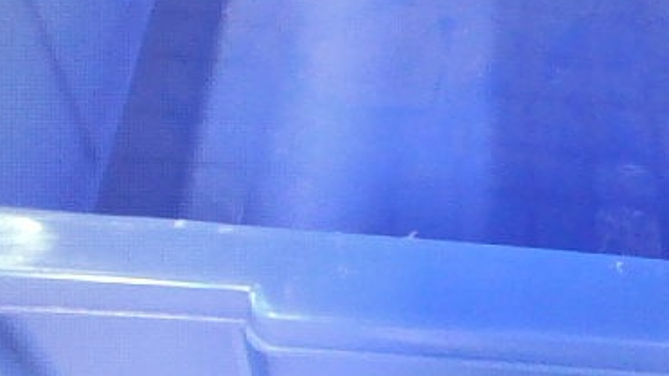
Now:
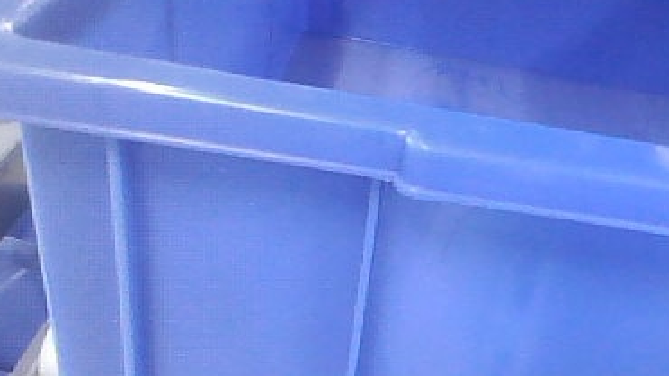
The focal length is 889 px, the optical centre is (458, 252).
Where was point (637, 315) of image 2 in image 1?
[549, 371]
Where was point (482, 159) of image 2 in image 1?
[343, 320]
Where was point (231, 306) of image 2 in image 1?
[119, 360]
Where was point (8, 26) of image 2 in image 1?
out of view
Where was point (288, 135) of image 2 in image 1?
[117, 296]
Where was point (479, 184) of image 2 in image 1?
[343, 340]
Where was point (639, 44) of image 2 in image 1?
out of view
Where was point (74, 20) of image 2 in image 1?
out of view
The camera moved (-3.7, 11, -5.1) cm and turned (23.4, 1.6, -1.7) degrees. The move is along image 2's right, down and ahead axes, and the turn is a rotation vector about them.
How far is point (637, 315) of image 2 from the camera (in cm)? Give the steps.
Match in image 1: (549, 371)
Lens distortion: small
Without the rotation = (549, 371) rotated by (-23.4, -1.6, 1.7) degrees = (526, 789)
Shift in y = 789 − 315 = 474 px
Pixels from centre = 789 − 252 = 537 px
Depth = (focal length × move down − pixels from centre × move ahead) / shift = (889 × 11 − 537 × (-5.1)) / 474 = (9779 − (-2738.7)) / 474 = 12517.7 / 474 = 26.4 cm
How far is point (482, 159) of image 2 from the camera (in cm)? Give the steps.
Match in image 1: (343, 320)
Lens distortion: small
Without the rotation = (343, 320) rotated by (-23.4, -1.6, 1.7) degrees = (293, 717)
Shift in y = 717 − 159 = 558 px
Pixels from centre = 717 − 252 = 465 px
Depth = (focal length × move down − pixels from centre × move ahead) / shift = (889 × 11 − 465 × (-5.1)) / 558 = (9779 − (-2371.5)) / 558 = 12150.5 / 558 = 21.8 cm
